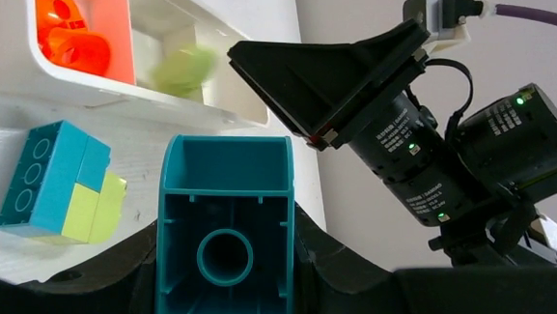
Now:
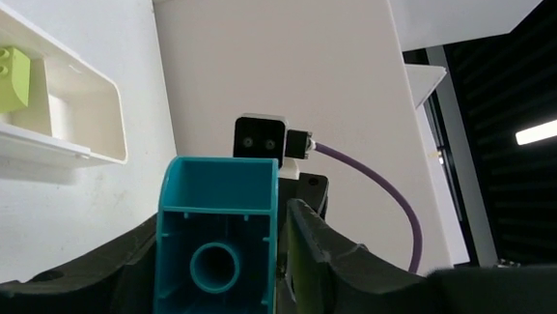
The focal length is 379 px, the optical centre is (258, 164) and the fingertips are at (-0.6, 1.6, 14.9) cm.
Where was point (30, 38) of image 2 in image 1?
[181, 3]
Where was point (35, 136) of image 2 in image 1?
[188, 104]
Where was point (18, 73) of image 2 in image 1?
[174, 41]
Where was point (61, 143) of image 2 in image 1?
[210, 109]
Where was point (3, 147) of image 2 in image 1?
[163, 115]
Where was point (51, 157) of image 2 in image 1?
[202, 122]
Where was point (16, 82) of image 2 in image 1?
[173, 51]
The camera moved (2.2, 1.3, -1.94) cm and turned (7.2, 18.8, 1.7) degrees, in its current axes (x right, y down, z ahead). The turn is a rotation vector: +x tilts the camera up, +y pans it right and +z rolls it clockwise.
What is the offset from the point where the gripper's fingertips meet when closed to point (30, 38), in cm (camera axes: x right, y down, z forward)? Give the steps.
In image 1: (181, 3)
Lens distortion: small, but the shift is too small to rely on once the turn is undone
Depth by eye: about 30.5 cm
Right of the camera: about -18.6 cm
Down from the camera: about -10.3 cm
From the fingertips = (right, down, depth) - fingertips = (-18.6, -10.3, 30.5) - (-0.6, 1.6, 14.9) = (-18.0, -11.9, 15.6) cm
Between the fingers? no
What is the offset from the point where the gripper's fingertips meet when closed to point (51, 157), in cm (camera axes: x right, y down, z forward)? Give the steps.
In image 1: (202, 122)
Lens distortion: small
Without the rotation = (202, 122) rotated by (-7.2, -18.8, -1.7) degrees = (63, 172)
Disparity in y = 172 - 157 = 15 px
Pixels from centre = 172 - 164 = 8 px
Depth = (focal length * move down - pixels from centre * move ahead) / disparity = (379 * 1.3 - 8 * (-1.94)) / 15 = (492.7 - (-15.52)) / 15 = 508.22 / 15 = 33.9 cm
Right of the camera: about -18.7 cm
Down from the camera: about -0.7 cm
From the fingertips = (right, down, depth) - fingertips = (-18.7, -0.7, 33.9) - (-0.6, 1.6, 14.9) = (-18.1, -2.3, 19.0) cm
Between the fingers? no
